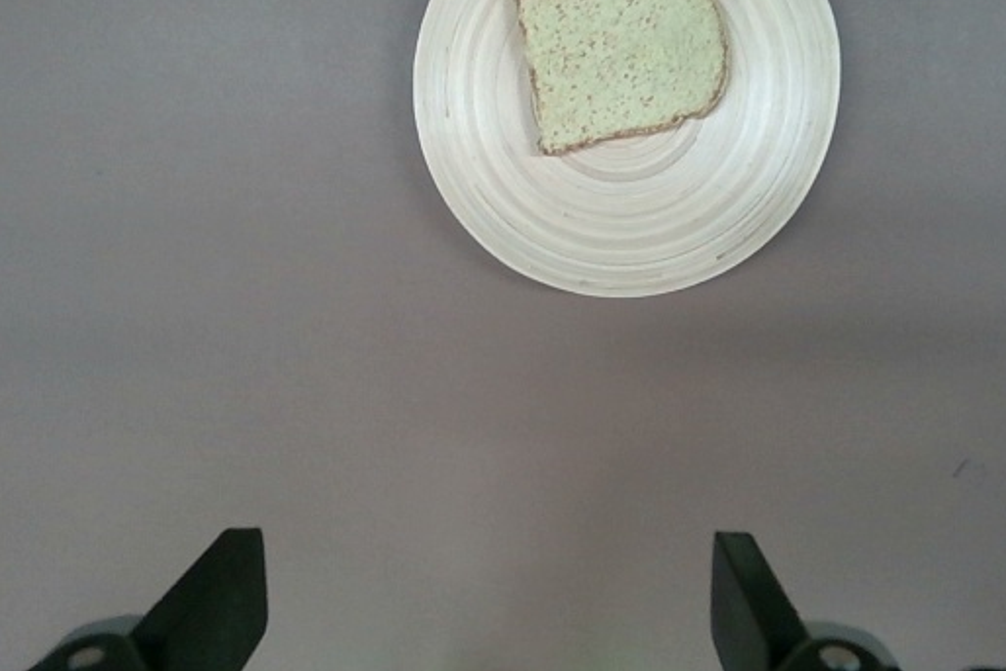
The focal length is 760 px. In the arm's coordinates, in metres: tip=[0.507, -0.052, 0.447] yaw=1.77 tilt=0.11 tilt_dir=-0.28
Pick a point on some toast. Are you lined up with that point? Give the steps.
Toast: at (623, 59)
Spot straight below the gripper: (552, 266)
Gap right in the image ≈ 0.054 m
Gap up in the image ≈ 0.151 m
Image right, in the arm's axes = (cos(yaw), sin(yaw)) = (cos(1.77), sin(1.77)) = (-0.198, 0.980)
Image up, in the arm's axes = (-sin(yaw), cos(yaw)) = (-0.980, -0.198)
Move = gap right * image right + gap up * image up = 0.054 * (-0.198, 0.980) + 0.151 * (-0.980, -0.198) = (-0.159, 0.023) m
New position = tip + move = (0.507, -0.052) + (-0.159, 0.023) = (0.348, -0.029) m
Distance to move = sqrt((-0.159)^2 + 0.023^2) = 0.161 m
Lined up (within 0.02 m)? 0.161 >= 0.02, so no
